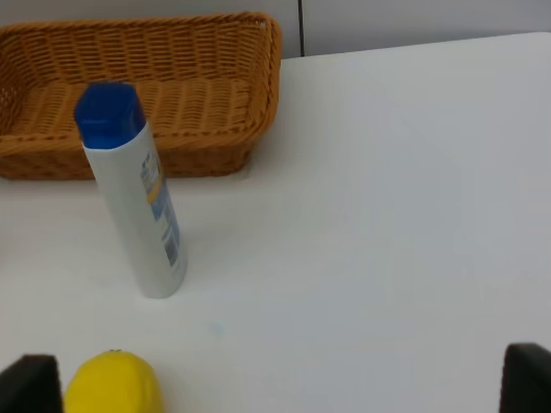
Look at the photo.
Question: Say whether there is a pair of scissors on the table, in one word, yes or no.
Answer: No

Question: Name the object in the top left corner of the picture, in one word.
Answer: Basket

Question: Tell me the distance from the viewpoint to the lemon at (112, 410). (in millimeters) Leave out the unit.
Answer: 352

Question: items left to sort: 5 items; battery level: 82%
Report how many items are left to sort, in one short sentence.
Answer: There are 5 items left to sort.

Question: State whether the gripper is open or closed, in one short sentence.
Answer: The gripper is open.

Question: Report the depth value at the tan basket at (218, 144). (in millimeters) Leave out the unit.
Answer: 497

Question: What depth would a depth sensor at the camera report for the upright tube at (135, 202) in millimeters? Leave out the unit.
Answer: 394

